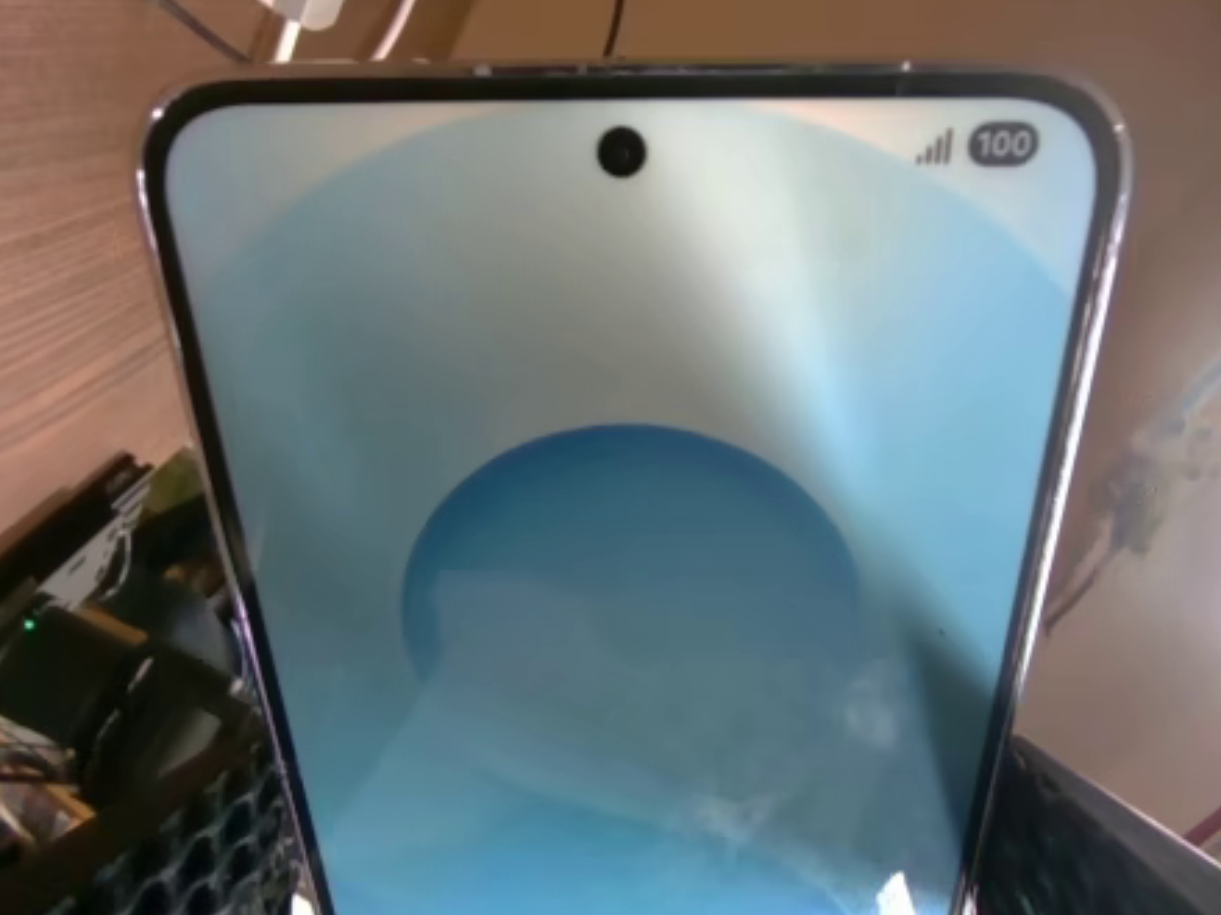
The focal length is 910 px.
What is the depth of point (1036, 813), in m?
0.08
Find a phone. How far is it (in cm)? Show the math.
Pixel: (638, 326)
Opposite edges: (215, 506), (1058, 506)
Size in the image = 1058 − 215 = 843 px
Physical size ≈ 7.2 cm
Depth = focal length × physical size / size in the image = 910 × 7.2 / 843 = 7.8 cm
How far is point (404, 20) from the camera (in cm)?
64.8
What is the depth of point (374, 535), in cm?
8.0
